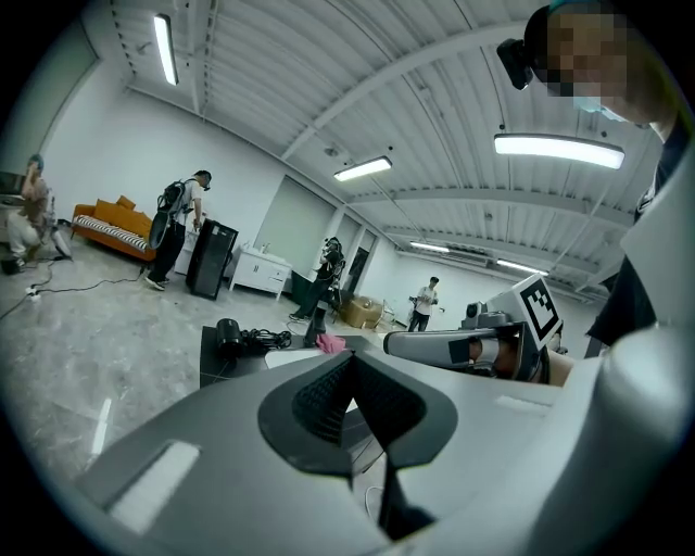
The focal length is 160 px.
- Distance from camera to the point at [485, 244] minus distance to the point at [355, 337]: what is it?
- Taking the point at [355, 337] as the reference, the point at [485, 244] is farther away by 7.0 feet.
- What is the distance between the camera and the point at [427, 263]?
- The camera's distance to the point at [427, 263] comes out to 16.8 feet.
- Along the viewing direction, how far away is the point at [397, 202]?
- The point at [397, 202] sits 11.0 feet from the camera.
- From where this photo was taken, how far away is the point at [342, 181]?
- The point at [342, 181] has a depth from the camera of 11.1 feet.
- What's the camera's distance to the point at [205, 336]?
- The point at [205, 336] appears at a camera distance of 1.2 feet.
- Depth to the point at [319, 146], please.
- Looking through the camera, the point at [319, 146] is about 7.7 feet away.
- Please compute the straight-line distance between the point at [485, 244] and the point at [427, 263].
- From the point at [485, 244] to the point at [427, 263] it is 7.0 feet.
